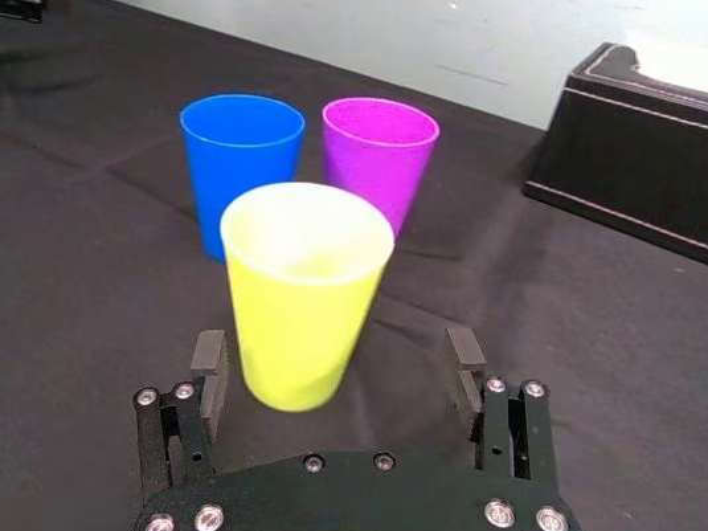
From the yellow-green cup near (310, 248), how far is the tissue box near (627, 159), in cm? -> Close to 24.6cm.
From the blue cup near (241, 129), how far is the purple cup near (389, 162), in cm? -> Close to 9.1cm.
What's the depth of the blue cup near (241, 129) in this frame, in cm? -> Around 30.1cm.
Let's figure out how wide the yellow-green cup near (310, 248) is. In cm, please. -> Something like 5.4cm.
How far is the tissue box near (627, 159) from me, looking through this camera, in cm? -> I'd estimate 34.2cm.
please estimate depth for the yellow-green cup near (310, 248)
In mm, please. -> 230mm, roughly.
